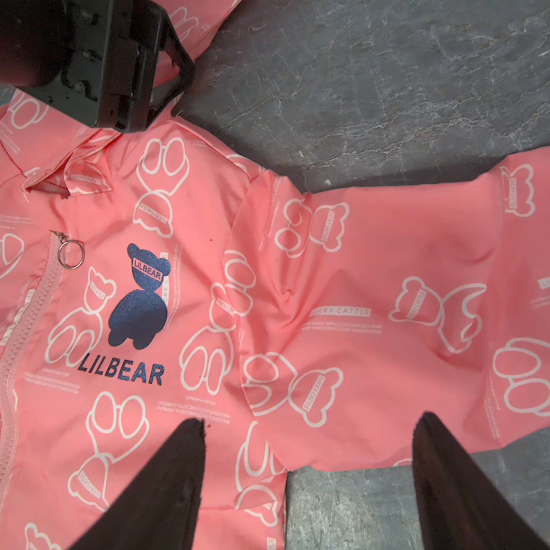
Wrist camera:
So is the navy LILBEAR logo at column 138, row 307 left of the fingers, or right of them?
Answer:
That's left.
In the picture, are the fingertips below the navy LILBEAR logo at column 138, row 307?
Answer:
Yes.
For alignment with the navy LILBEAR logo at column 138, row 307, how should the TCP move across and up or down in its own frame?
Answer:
Move the gripper 0.118 m left and 0.048 m down.
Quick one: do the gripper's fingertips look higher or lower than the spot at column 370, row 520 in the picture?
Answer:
In the picture, the gripper's fingertips appear higher than the spot at column 370, row 520.
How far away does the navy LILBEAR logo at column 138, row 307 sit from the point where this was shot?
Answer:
Close to 0.236 m.
